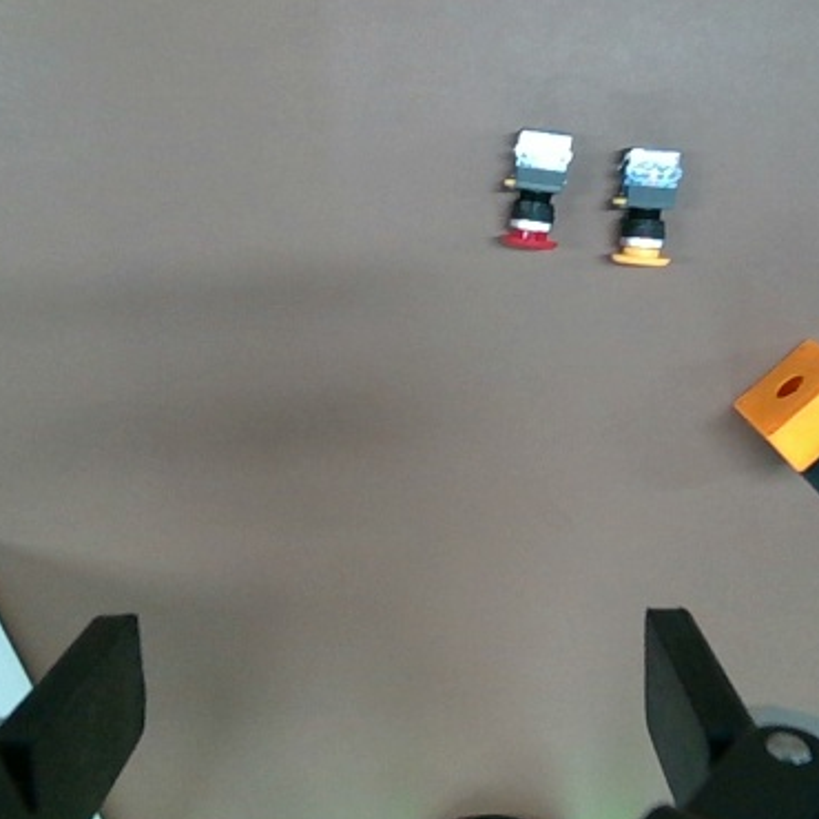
1. The buttons located at (534, 191) is to the right of the end effector, true?
yes
2. For the hand to aim right at the buttons located at (534, 191), up or down according to its camera? Reply in plain English.
That's a move up.
3. How deep is the buttons located at (534, 191) relative to the fingertips, in the gripper's pointing direction? Give it in metres. Reply in plain English.
Roughly 0.415 metres ahead of the tips.
